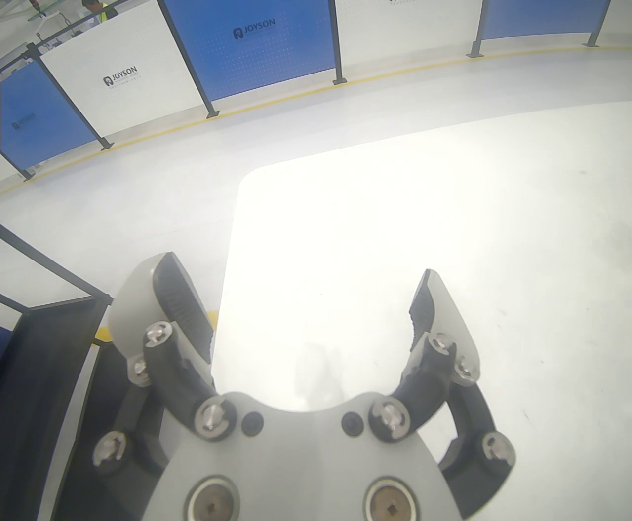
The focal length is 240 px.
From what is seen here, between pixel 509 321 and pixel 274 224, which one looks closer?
pixel 509 321

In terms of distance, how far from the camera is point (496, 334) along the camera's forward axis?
21.0 cm

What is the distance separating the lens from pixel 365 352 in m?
0.224

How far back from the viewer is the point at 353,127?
6.296 ft

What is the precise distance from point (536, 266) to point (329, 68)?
3049mm

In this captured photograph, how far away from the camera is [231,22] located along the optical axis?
207.7 centimetres

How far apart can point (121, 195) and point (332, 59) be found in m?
2.471

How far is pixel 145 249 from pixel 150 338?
1.701m

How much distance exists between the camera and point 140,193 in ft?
6.276

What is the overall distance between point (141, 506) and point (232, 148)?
7.762 feet

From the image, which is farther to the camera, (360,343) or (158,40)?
(158,40)

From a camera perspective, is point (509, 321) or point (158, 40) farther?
point (158, 40)

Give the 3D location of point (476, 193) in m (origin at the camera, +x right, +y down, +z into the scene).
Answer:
(0.232, -0.092, 0.313)

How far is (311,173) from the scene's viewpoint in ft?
1.339

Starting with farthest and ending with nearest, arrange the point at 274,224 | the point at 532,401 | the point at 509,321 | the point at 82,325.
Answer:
the point at 82,325
the point at 274,224
the point at 509,321
the point at 532,401

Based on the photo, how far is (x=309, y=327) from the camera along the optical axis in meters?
0.249

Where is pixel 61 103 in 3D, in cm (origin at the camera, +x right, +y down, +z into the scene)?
(-280.5, -179.8, 241.4)

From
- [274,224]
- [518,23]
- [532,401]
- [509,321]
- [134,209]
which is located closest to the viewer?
[532,401]

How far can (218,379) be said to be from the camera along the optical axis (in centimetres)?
24.0

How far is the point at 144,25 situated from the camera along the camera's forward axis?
2.006 metres

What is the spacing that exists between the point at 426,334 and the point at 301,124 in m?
2.377

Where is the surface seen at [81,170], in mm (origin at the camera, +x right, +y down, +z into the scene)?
(-2564, -1016, 2517)

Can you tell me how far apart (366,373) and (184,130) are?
3184mm
